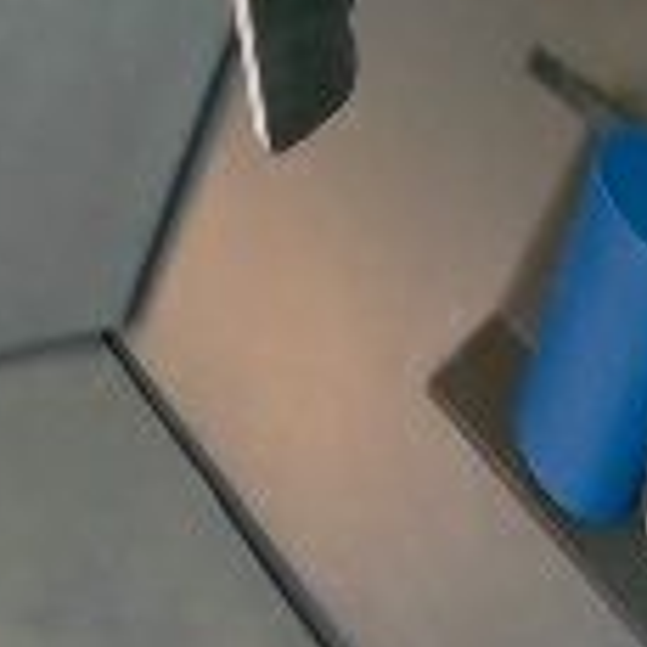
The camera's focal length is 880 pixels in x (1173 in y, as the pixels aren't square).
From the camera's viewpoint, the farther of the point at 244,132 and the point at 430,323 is the point at 244,132.
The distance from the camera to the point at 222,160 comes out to 18 inches.
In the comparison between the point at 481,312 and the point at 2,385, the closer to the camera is the point at 481,312.
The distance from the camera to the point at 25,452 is 18 inches.
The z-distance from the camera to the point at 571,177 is 13 inches.
